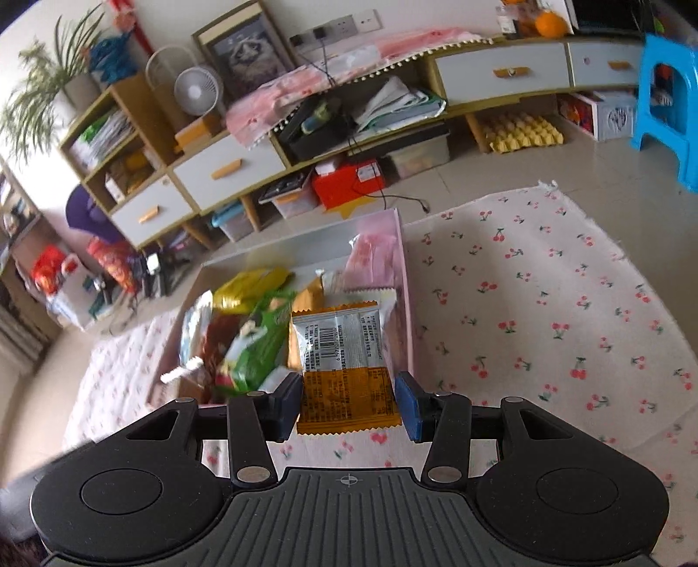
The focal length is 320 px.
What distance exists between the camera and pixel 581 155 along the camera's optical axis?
31.52 inches

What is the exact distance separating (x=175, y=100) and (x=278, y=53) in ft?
1.300

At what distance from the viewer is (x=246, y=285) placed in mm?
320

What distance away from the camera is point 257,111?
0.837 meters

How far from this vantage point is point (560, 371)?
0.621 ft

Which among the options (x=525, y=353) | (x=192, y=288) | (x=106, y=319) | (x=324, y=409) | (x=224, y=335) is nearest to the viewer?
(x=324, y=409)

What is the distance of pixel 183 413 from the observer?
0.253 ft

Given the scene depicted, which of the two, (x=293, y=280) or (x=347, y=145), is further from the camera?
(x=347, y=145)

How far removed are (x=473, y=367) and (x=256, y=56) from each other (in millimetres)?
1200

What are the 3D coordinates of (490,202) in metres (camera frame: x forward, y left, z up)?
(0.321, -0.153, 0.107)

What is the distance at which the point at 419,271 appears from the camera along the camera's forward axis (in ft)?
0.999

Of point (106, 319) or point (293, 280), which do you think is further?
point (106, 319)

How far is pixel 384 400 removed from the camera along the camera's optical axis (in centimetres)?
12.7

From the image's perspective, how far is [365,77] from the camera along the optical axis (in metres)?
0.776

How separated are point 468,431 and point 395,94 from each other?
1.021 m

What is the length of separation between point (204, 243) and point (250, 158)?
17.52 inches

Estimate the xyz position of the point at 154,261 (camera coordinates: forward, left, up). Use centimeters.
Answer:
(114.4, 79.5, 15.7)

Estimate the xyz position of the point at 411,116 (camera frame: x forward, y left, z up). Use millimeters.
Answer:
(836, -179, 540)

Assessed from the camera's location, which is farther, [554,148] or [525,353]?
[554,148]

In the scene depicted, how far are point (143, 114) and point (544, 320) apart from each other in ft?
4.030

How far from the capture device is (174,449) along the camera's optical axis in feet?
0.194

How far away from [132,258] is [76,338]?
0.808 m

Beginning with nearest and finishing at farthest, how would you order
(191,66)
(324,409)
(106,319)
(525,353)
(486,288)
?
(324,409), (525,353), (486,288), (191,66), (106,319)
